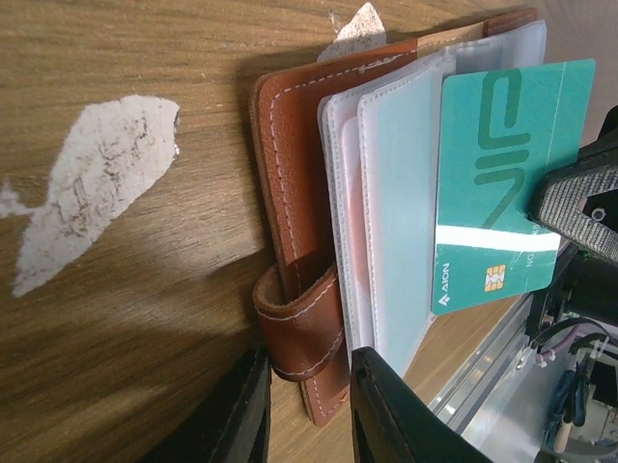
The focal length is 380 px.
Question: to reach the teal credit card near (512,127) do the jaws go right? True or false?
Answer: true

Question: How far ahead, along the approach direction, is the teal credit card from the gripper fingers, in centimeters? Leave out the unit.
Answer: 5.1

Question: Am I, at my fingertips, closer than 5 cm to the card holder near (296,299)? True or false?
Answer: true

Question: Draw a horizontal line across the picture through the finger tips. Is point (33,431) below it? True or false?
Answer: true

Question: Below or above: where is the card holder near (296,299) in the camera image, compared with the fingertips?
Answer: above

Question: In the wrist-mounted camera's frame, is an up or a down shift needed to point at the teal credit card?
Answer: up

